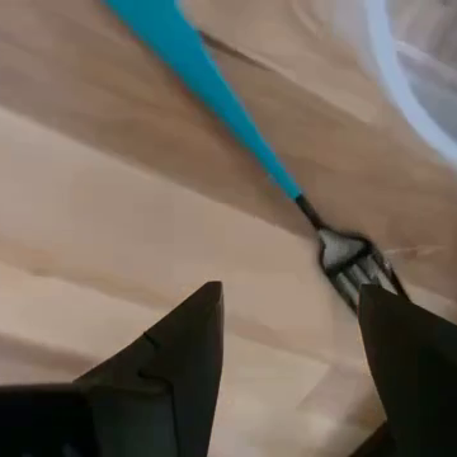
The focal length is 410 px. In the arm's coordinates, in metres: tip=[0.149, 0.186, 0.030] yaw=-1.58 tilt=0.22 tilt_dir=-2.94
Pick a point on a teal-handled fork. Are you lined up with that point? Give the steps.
Teal-handled fork: pixel (229, 108)
Where the gripper would land: (287, 211)
Error right in the image: about -0.019 m
Error up in the image: about 0.037 m
Image right, in the arm's axes = (cos(yaw), sin(yaw)) = (cos(-1.58), sin(-1.58)) = (-0.009, -1.000)
Image up, in the arm's axes = (-sin(yaw), cos(yaw)) = (1.000, -0.009)
Move = error right * image right + error up * image up = -0.019 * (-0.009, -1.000) + 0.037 * (1.000, -0.009) = (0.037, 0.019) m
New position = tip + move = (0.149, 0.186) + (0.037, 0.019) = (0.186, 0.205) m
Length of the move = sqrt(0.037^2 + 0.019^2) = 0.042 m
Lined up (within 0.02 m)? 0.042 >= 0.02, so no
